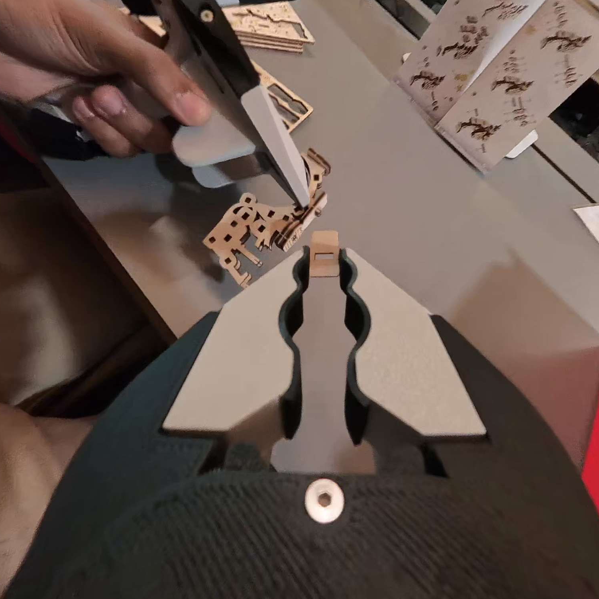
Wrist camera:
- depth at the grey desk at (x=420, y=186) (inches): 12.5
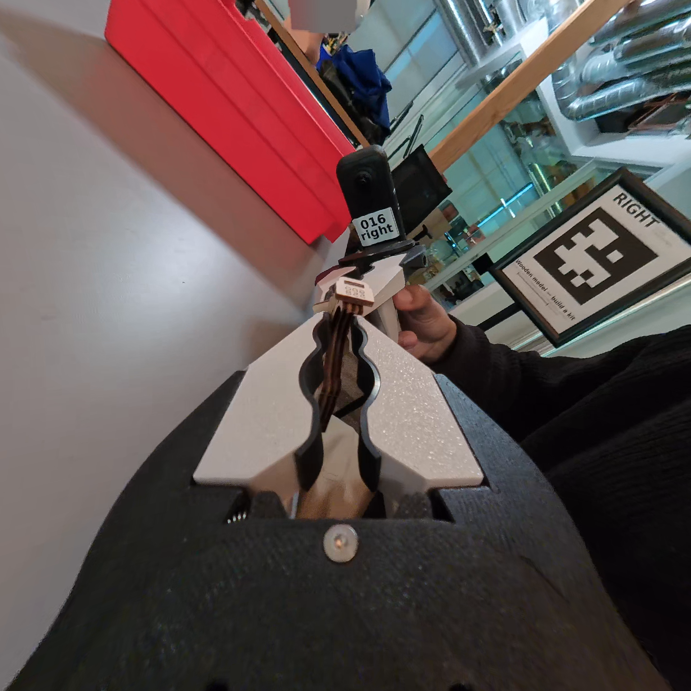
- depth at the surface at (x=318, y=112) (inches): 17.7
